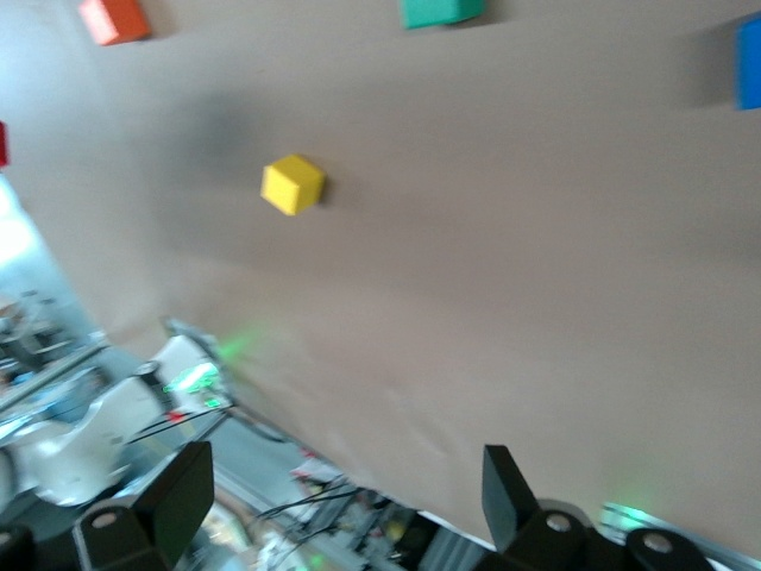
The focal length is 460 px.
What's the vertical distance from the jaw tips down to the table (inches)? About 13.4 inches.
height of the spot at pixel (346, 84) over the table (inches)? About 0.0 inches.
